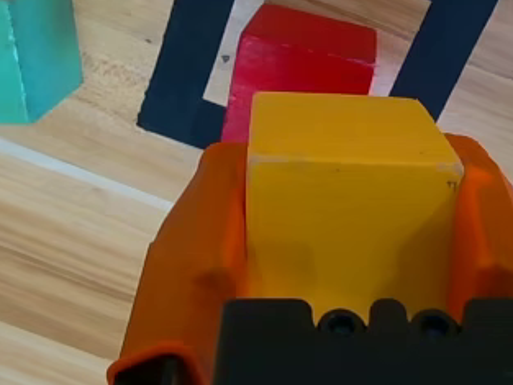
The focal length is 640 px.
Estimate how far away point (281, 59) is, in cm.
18.3
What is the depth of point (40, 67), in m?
0.20
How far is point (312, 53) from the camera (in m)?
0.18
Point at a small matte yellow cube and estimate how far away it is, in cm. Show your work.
Pixel: (353, 176)
Edges: (245, 203), (453, 211)
Apparent span = sqrt((453 - 245)^2 + (211 - 203)^2) = 208 px
True span: about 4.0 cm
Distance = focal length * true span / apparent span = 640 * 4.0 / 208 = 12.3 cm
